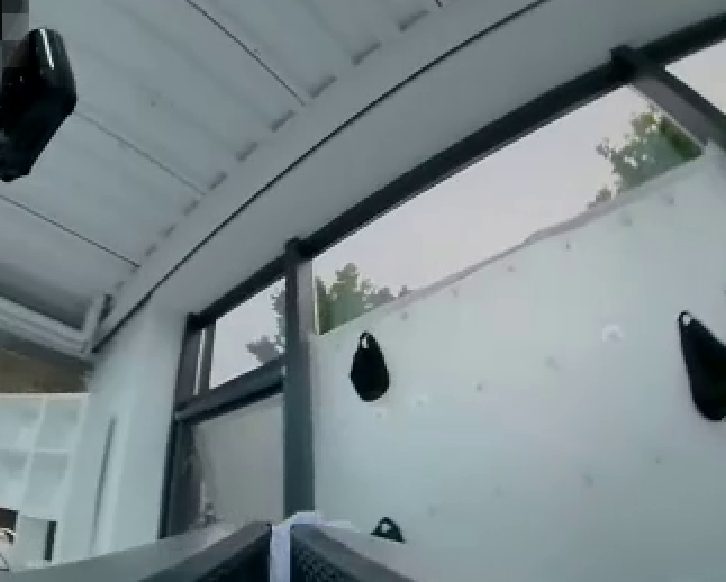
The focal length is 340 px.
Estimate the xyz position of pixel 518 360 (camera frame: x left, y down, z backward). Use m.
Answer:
(-0.451, 0.186, -0.974)

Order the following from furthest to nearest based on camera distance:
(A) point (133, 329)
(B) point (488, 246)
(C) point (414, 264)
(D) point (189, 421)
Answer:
(A) point (133, 329) > (D) point (189, 421) > (C) point (414, 264) > (B) point (488, 246)

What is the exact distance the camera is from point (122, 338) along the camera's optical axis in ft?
6.831

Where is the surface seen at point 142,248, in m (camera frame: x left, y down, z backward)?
(1.432, -0.339, -2.001)

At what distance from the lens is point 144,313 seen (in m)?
1.955

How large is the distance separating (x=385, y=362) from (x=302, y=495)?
21.52 inches

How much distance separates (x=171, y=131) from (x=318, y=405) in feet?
4.868

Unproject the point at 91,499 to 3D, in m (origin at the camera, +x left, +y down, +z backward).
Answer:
(1.365, 1.043, -1.179)

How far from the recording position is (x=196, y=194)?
180.6cm

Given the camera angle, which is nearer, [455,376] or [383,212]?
[455,376]

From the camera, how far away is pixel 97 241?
6.120ft

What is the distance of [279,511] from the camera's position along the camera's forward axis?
1164mm

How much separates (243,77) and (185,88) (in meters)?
0.271

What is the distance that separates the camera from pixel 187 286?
195.1 cm

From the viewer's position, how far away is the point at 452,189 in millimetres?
1479

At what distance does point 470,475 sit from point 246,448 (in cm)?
104.5

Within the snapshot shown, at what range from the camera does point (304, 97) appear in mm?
1545

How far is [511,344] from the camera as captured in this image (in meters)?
1.009

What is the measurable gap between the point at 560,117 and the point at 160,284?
223.6 cm

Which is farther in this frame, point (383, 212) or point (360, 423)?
point (383, 212)

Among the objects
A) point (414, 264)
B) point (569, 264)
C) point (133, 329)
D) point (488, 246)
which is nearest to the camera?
point (569, 264)

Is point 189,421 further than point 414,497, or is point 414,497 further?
point 189,421

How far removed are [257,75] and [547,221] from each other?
1.305m
